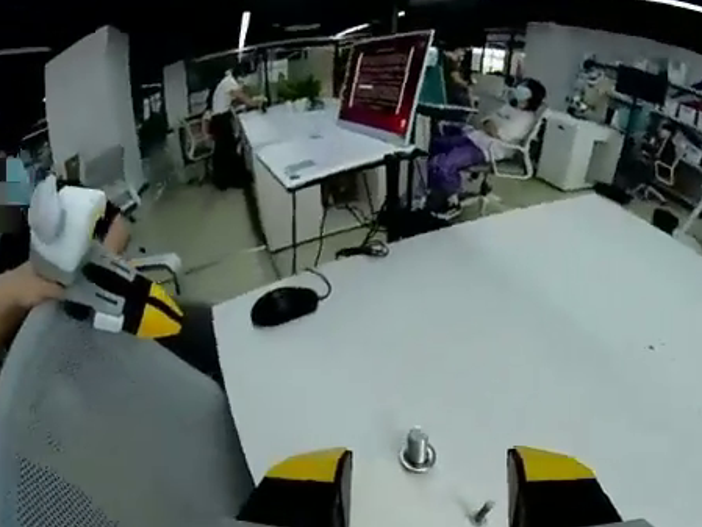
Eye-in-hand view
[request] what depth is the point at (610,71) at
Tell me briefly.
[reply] Depth: 290.4 centimeters.
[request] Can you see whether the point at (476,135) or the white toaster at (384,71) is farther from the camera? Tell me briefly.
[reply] The camera can't see the white toaster from here.
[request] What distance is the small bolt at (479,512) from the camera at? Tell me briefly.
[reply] That's 21.7 centimeters.
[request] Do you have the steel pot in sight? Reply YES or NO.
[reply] NO.
